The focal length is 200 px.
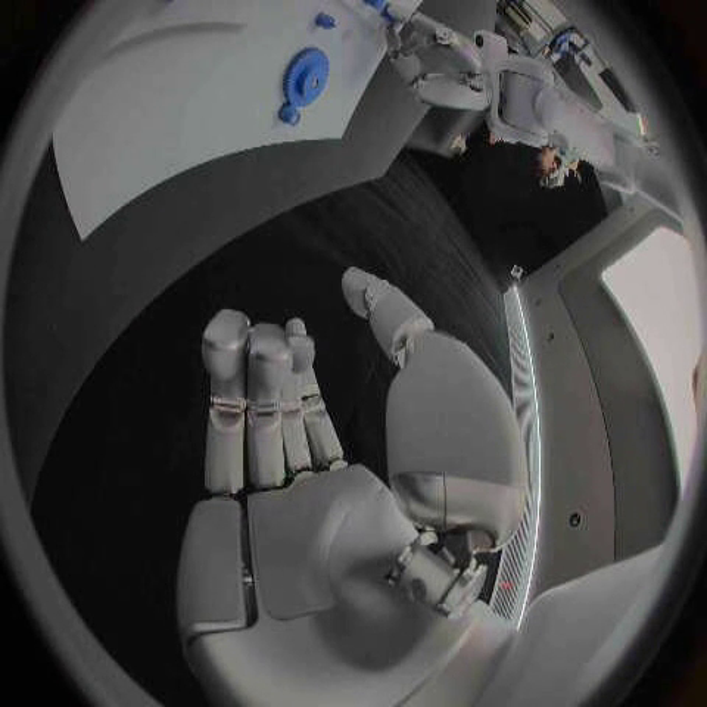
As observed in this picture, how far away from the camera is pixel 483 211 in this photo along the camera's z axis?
2473 mm

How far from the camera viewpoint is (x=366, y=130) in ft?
1.10

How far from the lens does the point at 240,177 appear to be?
19.9 centimetres

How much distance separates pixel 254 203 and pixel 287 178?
0.07 m

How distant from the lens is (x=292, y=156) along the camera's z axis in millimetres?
249

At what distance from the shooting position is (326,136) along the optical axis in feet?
0.86

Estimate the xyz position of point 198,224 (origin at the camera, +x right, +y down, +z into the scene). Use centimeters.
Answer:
(-19.2, -13.2, 19.2)

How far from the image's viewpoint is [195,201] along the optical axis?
0.535 feet

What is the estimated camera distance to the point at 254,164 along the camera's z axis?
20.1 cm

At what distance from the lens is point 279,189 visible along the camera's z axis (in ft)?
0.95

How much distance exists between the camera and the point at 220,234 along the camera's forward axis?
0.803 feet

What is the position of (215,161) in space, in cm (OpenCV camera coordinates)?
(-14.4, -16.7, 14.9)

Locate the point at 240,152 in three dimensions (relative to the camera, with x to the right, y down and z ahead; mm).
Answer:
(-125, -188, 167)
